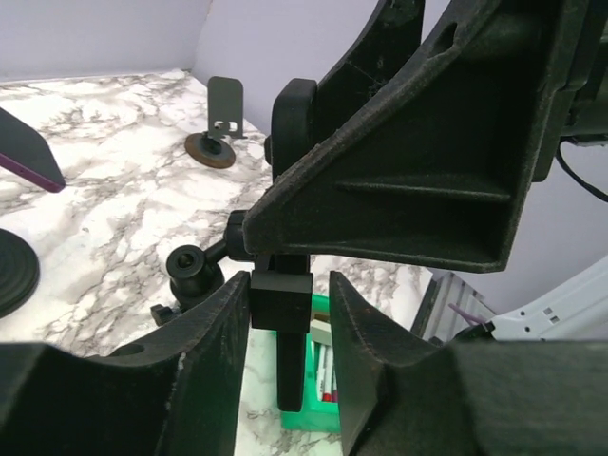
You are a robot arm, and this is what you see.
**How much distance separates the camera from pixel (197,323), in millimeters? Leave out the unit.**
91

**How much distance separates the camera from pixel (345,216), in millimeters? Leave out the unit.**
116

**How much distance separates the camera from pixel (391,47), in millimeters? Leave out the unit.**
171

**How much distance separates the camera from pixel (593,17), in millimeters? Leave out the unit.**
78

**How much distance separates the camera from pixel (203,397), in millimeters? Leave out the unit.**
80

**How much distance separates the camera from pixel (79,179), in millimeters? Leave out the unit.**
495

